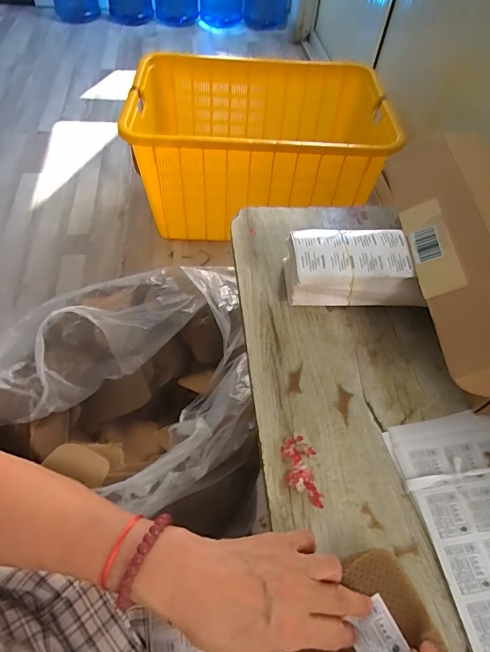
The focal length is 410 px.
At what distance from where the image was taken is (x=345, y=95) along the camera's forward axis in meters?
1.476

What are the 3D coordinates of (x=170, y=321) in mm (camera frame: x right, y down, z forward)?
(-141, -8, 771)

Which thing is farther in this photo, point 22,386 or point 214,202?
point 214,202

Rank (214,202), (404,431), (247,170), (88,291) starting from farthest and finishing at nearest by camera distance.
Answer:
1. (214,202)
2. (247,170)
3. (88,291)
4. (404,431)

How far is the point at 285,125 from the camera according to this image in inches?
61.67

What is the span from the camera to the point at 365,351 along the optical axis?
20.19 inches

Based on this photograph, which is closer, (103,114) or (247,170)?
(247,170)

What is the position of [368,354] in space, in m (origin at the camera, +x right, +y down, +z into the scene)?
(0.155, 0.035, 0.512)

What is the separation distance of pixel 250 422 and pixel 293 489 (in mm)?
242

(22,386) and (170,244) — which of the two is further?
(170,244)

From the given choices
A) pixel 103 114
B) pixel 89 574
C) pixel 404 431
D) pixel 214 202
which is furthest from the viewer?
pixel 103 114

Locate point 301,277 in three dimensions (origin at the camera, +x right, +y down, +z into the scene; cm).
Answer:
(6.5, -5.6, 47.1)

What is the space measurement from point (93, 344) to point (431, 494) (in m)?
0.595

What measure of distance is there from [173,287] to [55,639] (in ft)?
1.905

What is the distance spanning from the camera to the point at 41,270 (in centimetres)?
132.3

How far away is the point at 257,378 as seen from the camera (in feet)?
1.544

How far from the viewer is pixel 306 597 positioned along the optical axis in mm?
292

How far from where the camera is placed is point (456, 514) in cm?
40.0

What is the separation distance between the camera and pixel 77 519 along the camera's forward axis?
28.8 centimetres

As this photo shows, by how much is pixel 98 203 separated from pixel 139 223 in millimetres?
236

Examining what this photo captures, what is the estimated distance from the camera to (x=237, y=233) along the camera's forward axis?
61.3 cm

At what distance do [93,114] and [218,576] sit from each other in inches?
93.80

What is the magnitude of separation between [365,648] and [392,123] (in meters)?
1.433
